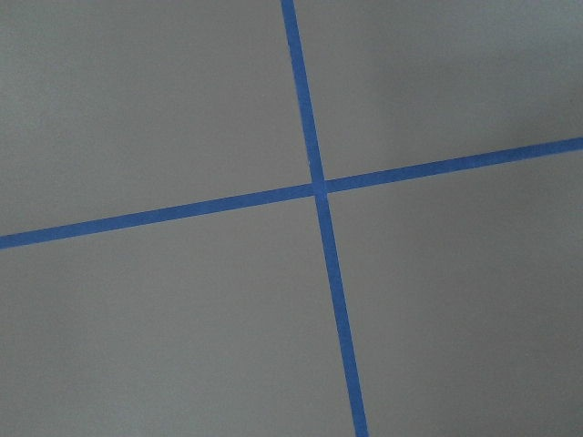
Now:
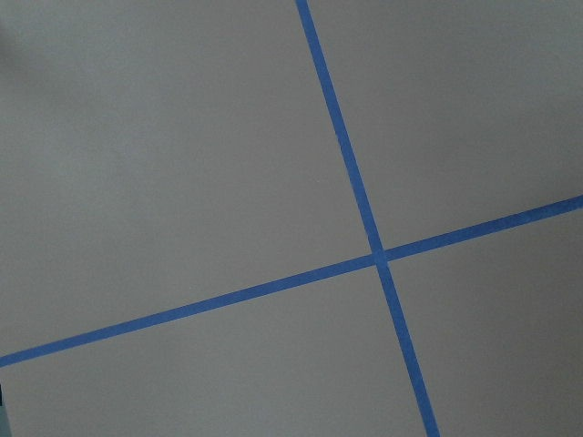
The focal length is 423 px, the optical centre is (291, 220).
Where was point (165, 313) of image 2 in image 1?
[65, 228]
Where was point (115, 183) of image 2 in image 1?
[16, 66]
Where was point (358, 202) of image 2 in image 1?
[303, 125]
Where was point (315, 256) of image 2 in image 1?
[249, 179]
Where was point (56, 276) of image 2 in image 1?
out of view
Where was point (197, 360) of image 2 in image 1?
[99, 285]
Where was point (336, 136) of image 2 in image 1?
[288, 48]
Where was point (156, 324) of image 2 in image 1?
[52, 239]
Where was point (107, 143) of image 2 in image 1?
[12, 17]
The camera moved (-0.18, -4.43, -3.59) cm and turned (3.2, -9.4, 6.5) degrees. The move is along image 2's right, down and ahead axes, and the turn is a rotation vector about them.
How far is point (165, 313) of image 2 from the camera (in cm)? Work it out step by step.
Same point in image 1: (65, 228)
Lens distortion: small
With the camera's turn undone = (65, 228) rotated by (-3.2, 9.4, -6.5) degrees = (150, 270)
Disparity in y = 270 − 313 = -43 px
Pixels from centre = 270 − 220 = 50 px
Depth = (focal length × move down − pixels from centre × move ahead) / disparity = (423 × (-4.43) − 50 × (-3.59)) / (-43) = (-1873.89 − (-179.5)) / (-43) = -1694.39 / (-43) = 39.4 cm
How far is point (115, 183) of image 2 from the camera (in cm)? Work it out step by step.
Same point in image 1: (16, 66)
Lens distortion: small
With the camera's turn undone = (16, 66) rotated by (-3.2, 9.4, -6.5) degrees = (97, 129)
Disparity in y = 129 − 183 = -54 px
Pixels from centre = 129 − 220 = -91 px
Depth = (focal length × move down − pixels from centre × move ahead) / disparity = (423 × (-4.43) − (-91) × (-3.59)) / (-54) = (-1873.89 − 326.69) / (-54) = -2200.58 / (-54) = 40.8 cm
